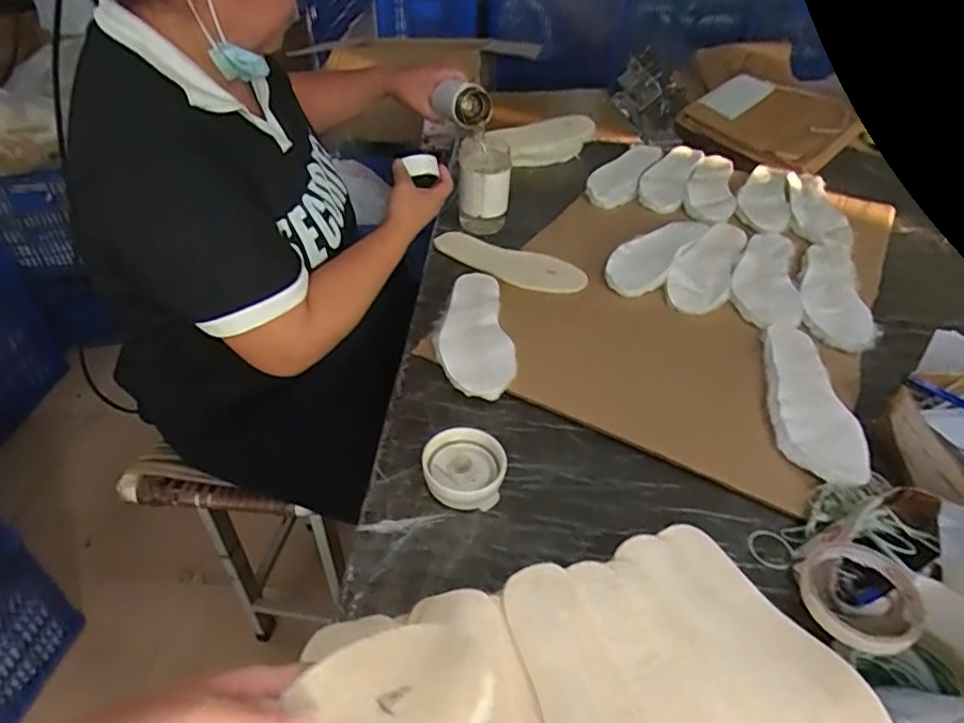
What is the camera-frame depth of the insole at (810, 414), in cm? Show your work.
Edges: (769, 326), (858, 485)
Actual span across the line of sight ~ 21.6 cm
Span in the image = sqrt((858 - 769)**2 + (485 - 326)**2) = 182 px
Focal length ~ 620 px
Distance from the camera = focal length * actual span / span in the image = 620 * 21.6 / 182 = 73.6 cm
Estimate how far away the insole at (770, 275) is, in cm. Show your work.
Edges: (766, 233), (766, 328)
Actual span across the line of sight ~ 14.2 cm
Span in the image = 328 - 233 = 95 px
Distance from the camera = focal length * actual span / span in the image = 620 * 14.2 / 95 = 92.7 cm
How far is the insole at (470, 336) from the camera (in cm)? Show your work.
Edges: (461, 275), (493, 401)
Actual span across the line of sight ~ 17.0 cm
Span in the image = sqrt((493 - 461)**2 + (401 - 275)**2) = 130 px
Distance from the camera = focal length * actual span / span in the image = 620 * 17.0 / 130 = 81.1 cm
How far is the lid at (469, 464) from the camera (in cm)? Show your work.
Edges: (421, 469), (507, 469)
Actual span across the line of sight ~ 8.7 cm
Span in the image = 507 - 421 = 86 px
Distance from the camera = focal length * actual span / span in the image = 620 * 8.7 / 86 = 62.7 cm
